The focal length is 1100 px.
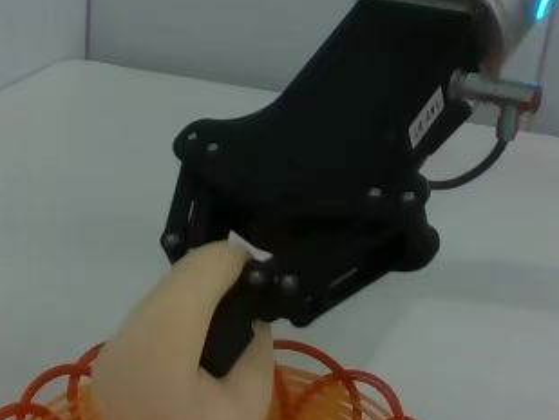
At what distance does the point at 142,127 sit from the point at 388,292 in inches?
11.58

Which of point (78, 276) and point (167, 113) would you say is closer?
point (78, 276)

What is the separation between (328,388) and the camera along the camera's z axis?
42.7 cm

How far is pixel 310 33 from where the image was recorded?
96.1 centimetres

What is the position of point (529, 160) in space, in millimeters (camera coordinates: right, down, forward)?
(190, -38, 871)

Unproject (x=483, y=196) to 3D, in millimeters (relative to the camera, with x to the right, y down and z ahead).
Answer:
(141, -9, 784)

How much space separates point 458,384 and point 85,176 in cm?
30.6

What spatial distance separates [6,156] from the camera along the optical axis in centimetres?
74.0

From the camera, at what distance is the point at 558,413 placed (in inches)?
20.47

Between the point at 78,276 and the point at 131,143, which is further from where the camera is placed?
the point at 131,143

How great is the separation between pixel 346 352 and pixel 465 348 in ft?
0.21

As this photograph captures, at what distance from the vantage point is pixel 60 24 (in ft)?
3.09

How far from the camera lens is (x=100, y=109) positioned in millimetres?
868

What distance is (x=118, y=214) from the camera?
0.67 meters

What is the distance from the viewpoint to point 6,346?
20.00 inches

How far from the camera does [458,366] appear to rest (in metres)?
0.55

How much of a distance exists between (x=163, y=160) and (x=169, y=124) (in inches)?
3.35

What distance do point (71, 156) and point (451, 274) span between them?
275 millimetres

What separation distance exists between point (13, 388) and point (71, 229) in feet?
0.58

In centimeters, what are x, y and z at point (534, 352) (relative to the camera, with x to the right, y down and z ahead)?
(12.9, 7.3, 57.3)
